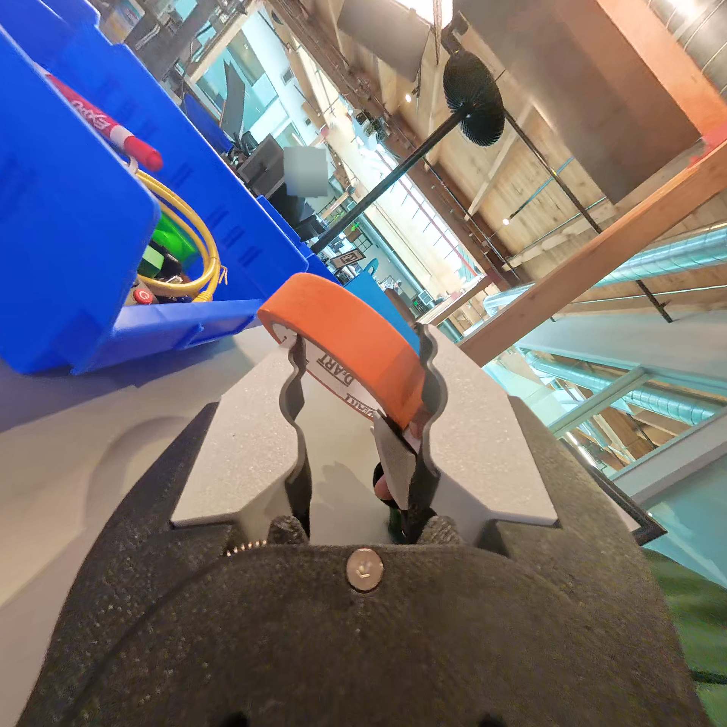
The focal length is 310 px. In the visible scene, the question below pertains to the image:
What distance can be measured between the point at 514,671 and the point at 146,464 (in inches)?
6.62

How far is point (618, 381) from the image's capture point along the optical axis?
279.4 centimetres

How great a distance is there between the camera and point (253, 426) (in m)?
0.082

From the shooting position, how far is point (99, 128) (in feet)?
0.859

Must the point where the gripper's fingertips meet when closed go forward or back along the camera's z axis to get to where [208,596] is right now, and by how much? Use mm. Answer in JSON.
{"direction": "back", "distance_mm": 105}

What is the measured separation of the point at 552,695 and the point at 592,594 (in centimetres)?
1.9

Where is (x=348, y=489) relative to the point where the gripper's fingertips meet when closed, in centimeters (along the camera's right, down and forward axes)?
(-1.5, 13.7, 13.9)

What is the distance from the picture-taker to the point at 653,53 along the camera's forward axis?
1.594m

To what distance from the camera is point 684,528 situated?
1.582 metres

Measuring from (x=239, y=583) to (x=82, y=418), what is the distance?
5.61 inches

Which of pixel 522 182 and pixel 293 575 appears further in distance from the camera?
pixel 522 182

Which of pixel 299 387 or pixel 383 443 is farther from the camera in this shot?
pixel 383 443

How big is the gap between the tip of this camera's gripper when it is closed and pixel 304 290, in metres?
0.039

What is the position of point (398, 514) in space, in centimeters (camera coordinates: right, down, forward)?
(3.7, 16.2, 32.7)

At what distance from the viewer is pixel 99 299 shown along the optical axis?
0.112 metres

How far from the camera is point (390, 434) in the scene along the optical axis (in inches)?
5.82

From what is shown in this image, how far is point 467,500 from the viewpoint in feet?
0.213

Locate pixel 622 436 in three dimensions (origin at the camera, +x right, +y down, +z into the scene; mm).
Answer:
(3586, 1014, 4220)

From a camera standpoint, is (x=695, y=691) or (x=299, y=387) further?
(x=299, y=387)

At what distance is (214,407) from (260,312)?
0.176 ft

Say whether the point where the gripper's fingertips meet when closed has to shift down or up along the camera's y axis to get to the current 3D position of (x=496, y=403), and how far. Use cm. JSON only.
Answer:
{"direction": "down", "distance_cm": 2.8}

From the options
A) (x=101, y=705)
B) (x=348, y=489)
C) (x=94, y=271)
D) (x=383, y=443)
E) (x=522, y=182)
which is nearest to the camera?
(x=101, y=705)

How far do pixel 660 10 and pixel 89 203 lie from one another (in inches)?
88.76

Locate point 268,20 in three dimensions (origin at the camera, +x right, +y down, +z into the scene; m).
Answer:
(-1.538, -5.561, 4.947)

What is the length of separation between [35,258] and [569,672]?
0.182m

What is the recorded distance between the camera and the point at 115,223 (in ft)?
0.338

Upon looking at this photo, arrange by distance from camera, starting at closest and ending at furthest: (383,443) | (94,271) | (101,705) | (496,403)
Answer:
(101,705)
(496,403)
(94,271)
(383,443)
